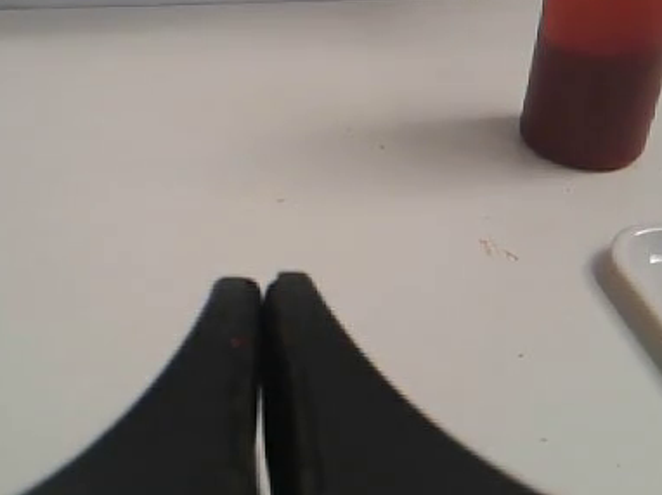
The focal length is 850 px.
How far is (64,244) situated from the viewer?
0.425 m

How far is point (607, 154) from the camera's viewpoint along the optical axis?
496mm

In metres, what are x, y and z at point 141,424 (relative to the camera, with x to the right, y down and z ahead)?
(-0.018, 0.016, 0.081)

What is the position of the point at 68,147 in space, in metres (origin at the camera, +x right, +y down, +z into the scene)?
(-0.156, -0.059, 0.495)

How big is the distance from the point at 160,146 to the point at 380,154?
0.431 ft

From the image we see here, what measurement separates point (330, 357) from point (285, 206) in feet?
1.197

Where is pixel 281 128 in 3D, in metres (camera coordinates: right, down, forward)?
(-0.030, -0.073, 0.523)

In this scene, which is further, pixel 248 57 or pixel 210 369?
pixel 248 57

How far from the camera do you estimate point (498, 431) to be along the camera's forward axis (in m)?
0.351

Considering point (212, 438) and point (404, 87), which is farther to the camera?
point (404, 87)

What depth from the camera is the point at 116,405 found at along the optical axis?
1.137 feet

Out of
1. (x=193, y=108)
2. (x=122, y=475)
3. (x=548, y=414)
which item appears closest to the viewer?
(x=122, y=475)

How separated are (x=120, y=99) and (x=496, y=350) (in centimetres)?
29.7

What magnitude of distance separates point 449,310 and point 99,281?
164 millimetres

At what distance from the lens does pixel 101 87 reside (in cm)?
55.6

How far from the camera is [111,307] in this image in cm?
39.1

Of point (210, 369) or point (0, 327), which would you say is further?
point (0, 327)

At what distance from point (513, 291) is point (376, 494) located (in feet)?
1.166

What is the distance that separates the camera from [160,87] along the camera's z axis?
1.835 feet

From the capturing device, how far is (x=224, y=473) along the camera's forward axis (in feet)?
0.235

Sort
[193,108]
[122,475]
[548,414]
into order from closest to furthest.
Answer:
[122,475], [548,414], [193,108]

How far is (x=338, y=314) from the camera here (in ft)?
1.303

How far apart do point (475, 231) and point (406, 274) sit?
53 millimetres
